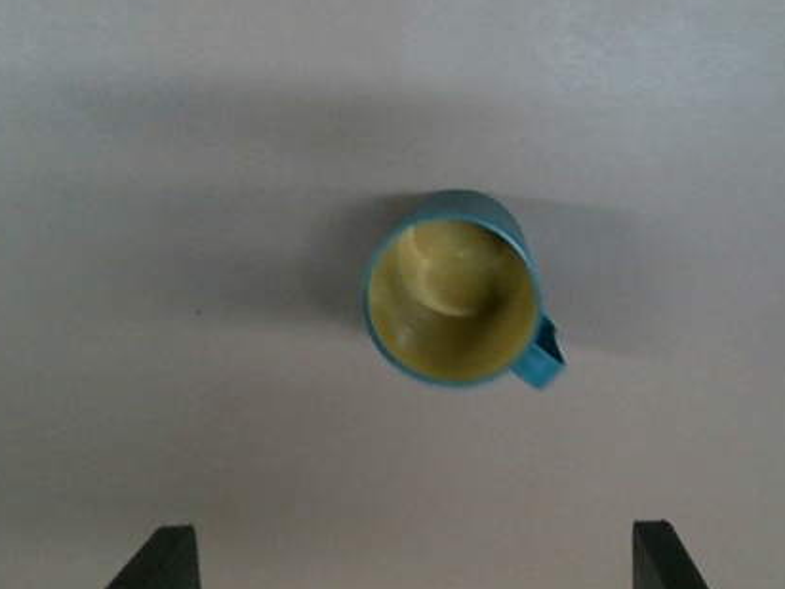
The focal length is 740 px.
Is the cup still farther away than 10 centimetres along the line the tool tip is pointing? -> Yes.
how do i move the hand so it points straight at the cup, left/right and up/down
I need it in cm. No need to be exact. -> Right 0 centimetres, up 1 centimetre.
